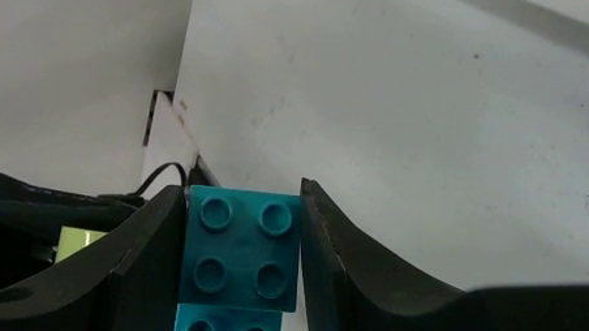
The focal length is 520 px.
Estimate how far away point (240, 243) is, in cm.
14.0
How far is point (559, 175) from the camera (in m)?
0.210
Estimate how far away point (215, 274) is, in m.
0.138
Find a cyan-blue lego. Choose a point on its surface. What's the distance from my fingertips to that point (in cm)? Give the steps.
Where the fingertips would meet: pixel (242, 193), depth ≈ 14.9 cm
Cyan-blue lego: pixel (241, 233), depth ≈ 14.1 cm
Ahead = object depth - fingertip depth = 14.1 - 14.9 = -0.8 cm
Right of the fingertips ≈ 0.0 cm
Down from the fingertips ≈ 1.0 cm
Straight-line distance = √(ahead² + right² + down²) = √((-0.8)² + 0.0² + 1.0²) = 1.3 cm
